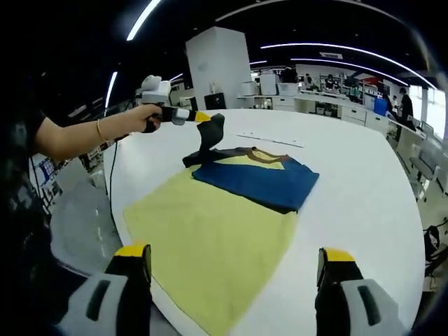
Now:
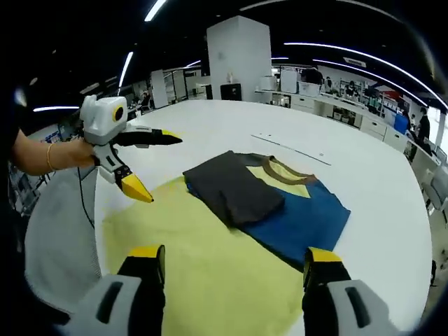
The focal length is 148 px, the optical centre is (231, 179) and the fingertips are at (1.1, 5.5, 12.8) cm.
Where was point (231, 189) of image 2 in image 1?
[225, 171]
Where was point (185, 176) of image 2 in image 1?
[189, 168]
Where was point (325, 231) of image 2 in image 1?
[297, 189]
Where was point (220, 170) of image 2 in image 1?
[215, 161]
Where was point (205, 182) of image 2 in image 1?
[205, 170]
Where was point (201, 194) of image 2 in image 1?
[204, 178]
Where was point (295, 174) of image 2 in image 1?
[272, 156]
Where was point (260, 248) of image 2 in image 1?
[250, 203]
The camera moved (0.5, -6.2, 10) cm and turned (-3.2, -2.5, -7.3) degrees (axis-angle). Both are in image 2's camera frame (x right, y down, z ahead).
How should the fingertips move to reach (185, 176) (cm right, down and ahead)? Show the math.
Same point in image 1: (189, 168)
Lens distortion: small
Corrected for the turn = (189, 168) rotated by (3.2, 2.5, 7.3) degrees = (198, 155)
Shift in y = 155 - 176 = -21 px
Pixels from centre = 155 - 179 = -24 px
Depth = (focal length × move down - pixels from centre × move ahead) / shift = (148 × (-6.2) - (-24) × 10) / (-21) = (-917.6 - (-240)) / (-21) = -677.6 / (-21) = 32.3 cm
Right of the camera ≈ -10.3 cm
Down from the camera ≈ -0.6 cm
From the fingertips = (right, down, depth) - fingertips = (-10.3, -0.6, 32.3) - (1.1, 5.5, 12.8) = (-11.4, -6.1, 19.5) cm
Between the fingers? no
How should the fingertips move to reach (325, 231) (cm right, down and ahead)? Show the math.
Same point in image 1: (297, 189)
Lens distortion: too large to triangulate
Depth by eye ≈ 19.2 cm
Right of the camera ≈ 14.9 cm
Down from the camera ≈ 8.3 cm
From the fingertips = (right, down, depth) - fingertips = (14.9, 8.3, 19.2) - (1.1, 5.5, 12.8) = (13.8, 2.8, 6.4) cm
Between the fingers? no
